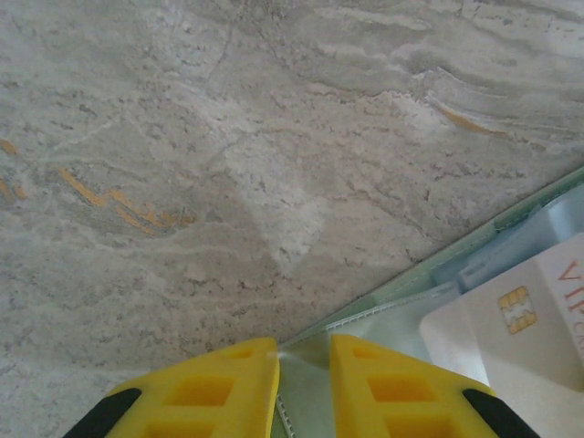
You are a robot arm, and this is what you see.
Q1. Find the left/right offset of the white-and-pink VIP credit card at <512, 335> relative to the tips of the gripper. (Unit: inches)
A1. Laterally, the white-and-pink VIP credit card at <512, 335> lies away from the gripper tips by 2.2 inches right.

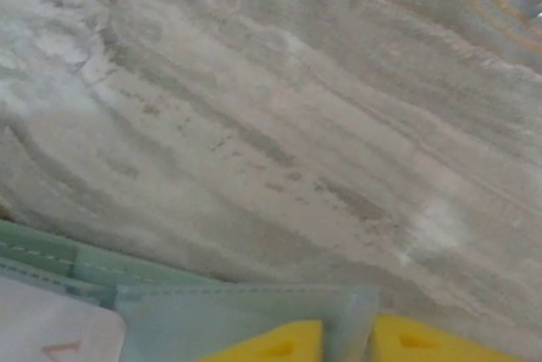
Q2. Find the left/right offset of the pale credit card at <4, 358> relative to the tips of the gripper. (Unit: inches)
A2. Laterally, the pale credit card at <4, 358> lies away from the gripper tips by 2.3 inches left.

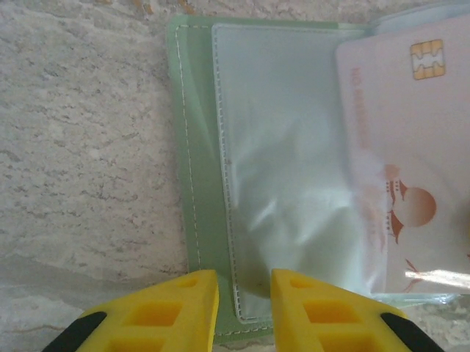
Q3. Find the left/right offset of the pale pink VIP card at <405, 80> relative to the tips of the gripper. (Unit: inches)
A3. Laterally, the pale pink VIP card at <405, 80> lies away from the gripper tips by 2.1 inches right.

